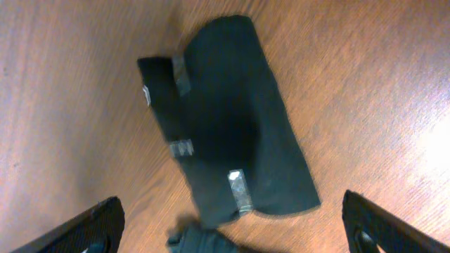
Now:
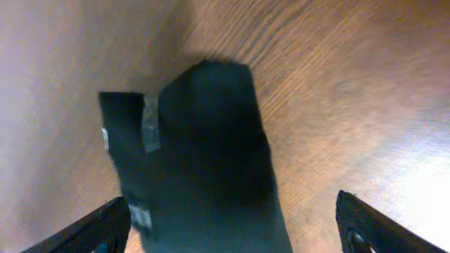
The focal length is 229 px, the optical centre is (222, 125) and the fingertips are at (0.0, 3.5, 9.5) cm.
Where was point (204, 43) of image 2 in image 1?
[211, 11]
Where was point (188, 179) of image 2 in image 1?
[217, 109]
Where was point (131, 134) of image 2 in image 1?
[168, 88]
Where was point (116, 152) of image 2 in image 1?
[156, 103]
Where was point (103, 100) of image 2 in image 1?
[141, 64]
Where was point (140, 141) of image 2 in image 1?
[175, 91]
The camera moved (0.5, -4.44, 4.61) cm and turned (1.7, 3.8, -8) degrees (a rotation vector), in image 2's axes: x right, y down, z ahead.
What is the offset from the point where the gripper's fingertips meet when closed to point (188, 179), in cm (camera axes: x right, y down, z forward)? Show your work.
Match in image 1: (217, 109)
Lens distortion: small
With the camera's turn undone = (217, 109) rotated by (-1.7, -3.8, 8) degrees = (204, 114)
Parallax in y = 114 - 179 = -65 px
Pixels from centre = 114 - 125 = -11 px
Depth = (focal length * move down - pixels from centre * move ahead) / parallax = (229 * (-4.44) - (-11) * 4.61) / (-65) = (-1016.76 - (-50.71)) / (-65) = -966.05 / (-65) = 14.9 cm
Right of the camera = (x - centre x) * depth / focal length = (188 - 222) * 14.9 / 229 = -2.2 cm
Down from the camera = (y - centre y) * depth / focal length = (179 - 125) * 14.9 / 229 = 3.5 cm
Offset = (right, down, depth) - fingertips = (-2.2, 3.5, 14.9) - (0.0, 3.5, 9.5) = (-2.2, 0.0, 5.4) cm
Between the fingers? no
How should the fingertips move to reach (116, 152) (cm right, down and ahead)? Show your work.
Match in image 1: (156, 103)
Lens distortion: small
With the camera's turn undone = (156, 103) rotated by (-1.7, -3.8, 8) degrees = (143, 99)
Parallax in y = 99 - 152 = -53 px
Pixels from centre = 99 - 125 = -26 px
Depth = (focal length * move down - pixels from centre * move ahead) / parallax = (229 * (-4.44) - (-26) * 4.61) / (-53) = (-1016.76 - (-119.86)) / (-53) = -896.9 / (-53) = 16.9 cm
Right of the camera = (x - centre x) * depth / focal length = (116 - 222) * 16.9 / 229 = -7.8 cm
Down from the camera = (y - centre y) * depth / focal length = (152 - 125) * 16.9 / 229 = 2.0 cm
Offset = (right, down, depth) - fingertips = (-7.8, 2.0, 16.9) - (0.0, 3.5, 9.5) = (-7.8, -1.5, 7.4) cm
Between the fingers? no
